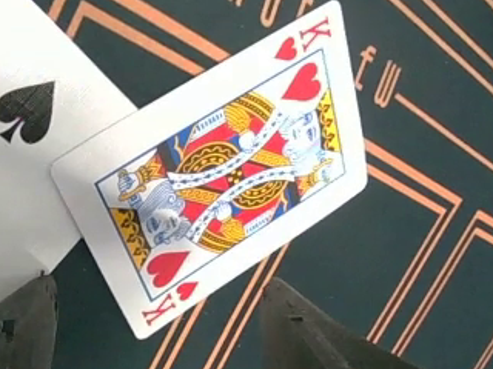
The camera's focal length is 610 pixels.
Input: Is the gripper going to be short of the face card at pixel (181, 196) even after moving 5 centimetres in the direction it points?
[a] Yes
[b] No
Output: b
